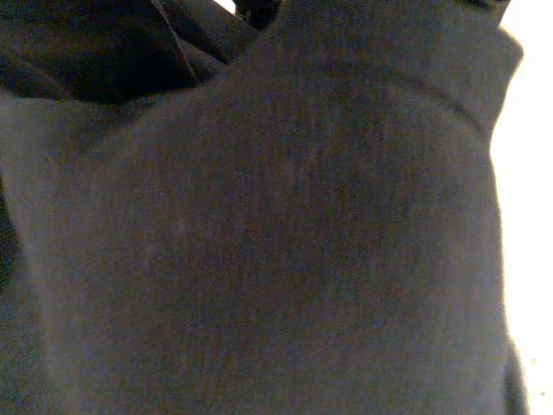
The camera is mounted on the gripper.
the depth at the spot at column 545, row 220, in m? 0.496 meters.
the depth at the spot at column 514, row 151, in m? 0.498 meters.
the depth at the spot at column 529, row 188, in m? 0.497 meters.
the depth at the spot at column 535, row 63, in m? 0.498 meters.
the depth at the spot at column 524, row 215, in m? 0.497 meters.
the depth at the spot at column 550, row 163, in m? 0.497 meters.
